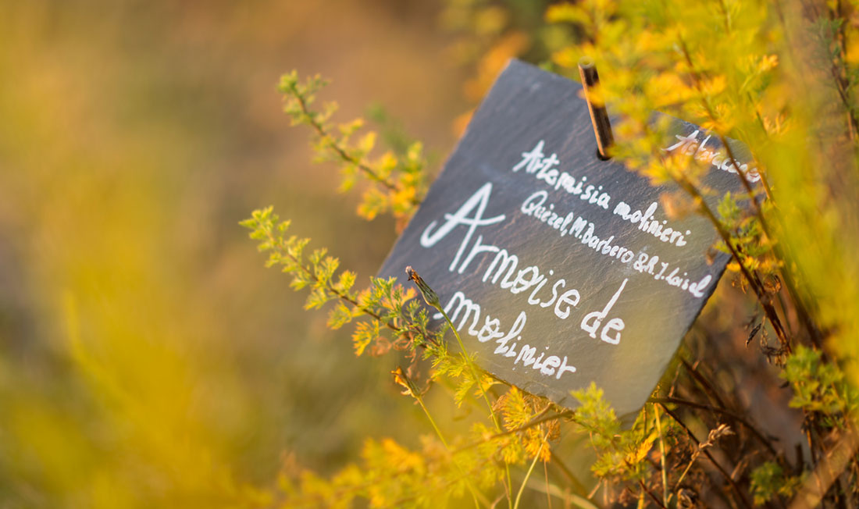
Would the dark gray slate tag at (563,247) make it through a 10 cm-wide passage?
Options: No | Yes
No
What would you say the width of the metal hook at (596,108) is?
0.8 cm
